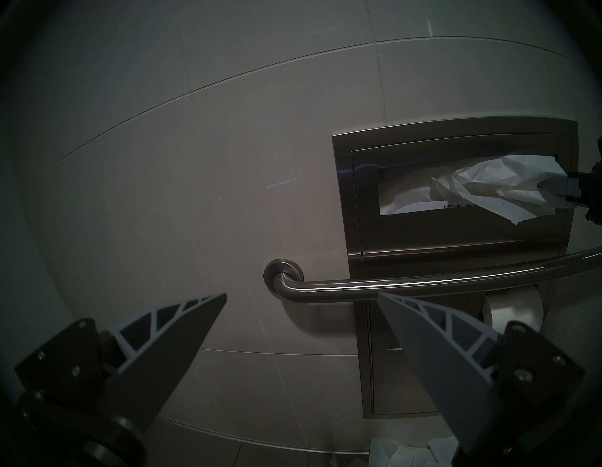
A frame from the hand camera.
Operator: Where along the depth axis is the sheet @ (488, 186), counting from the camera, in centimetres? Number only.
Robot: 32.8
Operator: Between pixel (124, 152) and pixel (154, 70), what's closest to the camera?
Robot: pixel (154, 70)
Operator: Depth comparison between pixel (245, 452) and pixel (93, 196): which is farther?
Robot: pixel (245, 452)
